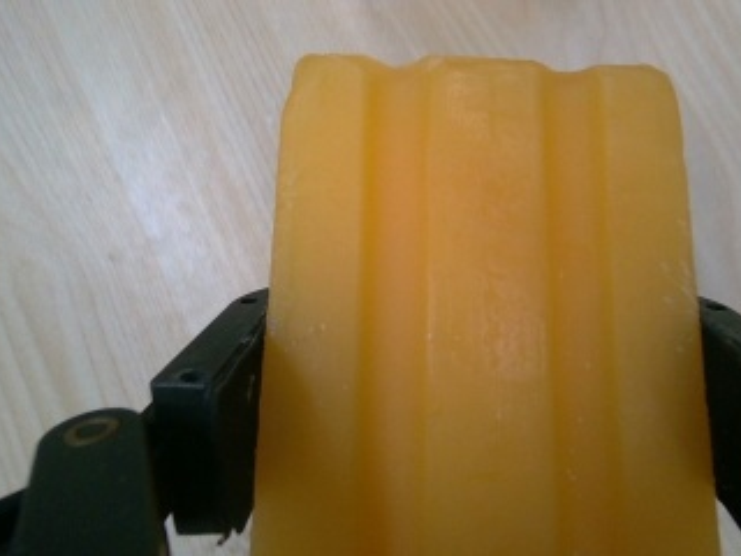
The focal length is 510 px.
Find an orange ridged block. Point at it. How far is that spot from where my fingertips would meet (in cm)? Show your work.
Where the fingertips would meet: pixel (462, 307), depth ≈ 11.2 cm
Orange ridged block: pixel (482, 413), depth ≈ 7.4 cm
Forward = object depth − fingertip depth = 7.4 − 11.2 = -3.8 cm
Right of the fingertips ≈ 0.0 cm
Down from the fingertips ≈ 1.4 cm
Straight-line distance = √(forward² + right² + down²) = √((-3.8)² + 0.0² + 1.4²) = 4.0 cm
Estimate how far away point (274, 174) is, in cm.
14.7
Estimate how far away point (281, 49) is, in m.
0.152
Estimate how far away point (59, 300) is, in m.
0.142
